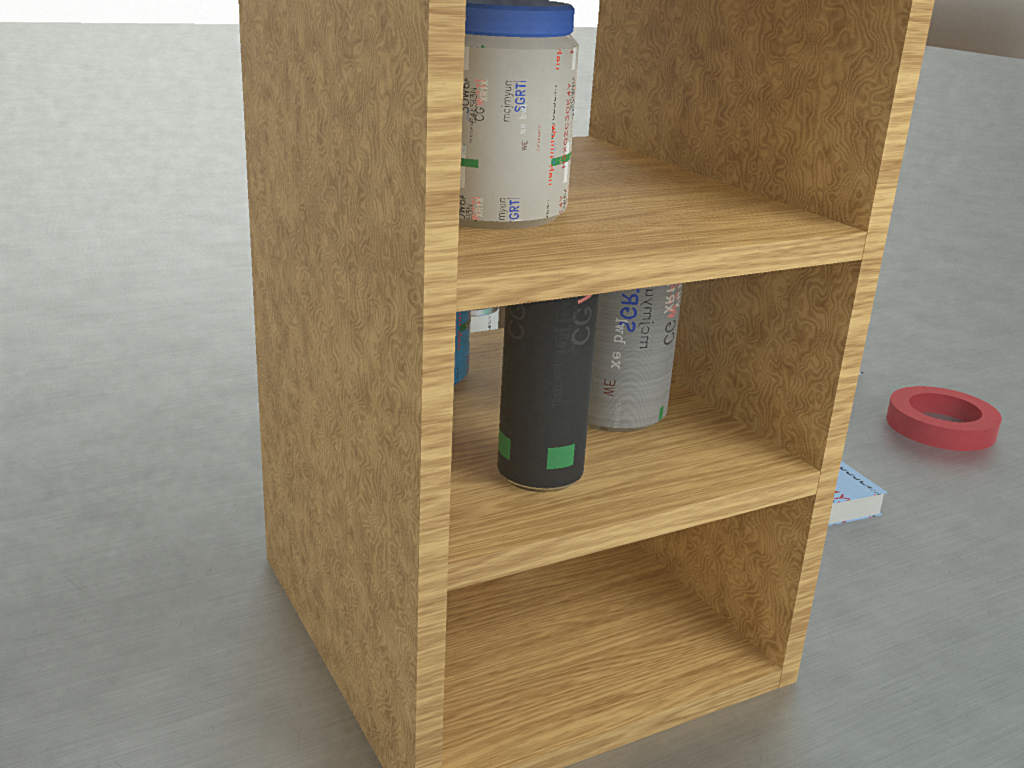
Give the 3D distance separating the jar at column 517, row 112 and the can at column 546, row 391. Measure in inches.
Roughly 6.1 inches.
The point at column 246, row 371 — depth? Measure in inches.
Roughly 46.6 inches.
Is the can at column 546, row 391 less than 13 inches from the camera? Reply YES or NO.
NO.
How far away does the point at column 457, row 550 sit from the point where this was shot? Measure in inches.
Roughly 21.7 inches.
the depth at the jar at column 517, row 112? Measure in inches.
Roughly 20.7 inches.
What's the depth to the point at column 796, row 635? Measure in inches.
Roughly 28.0 inches.
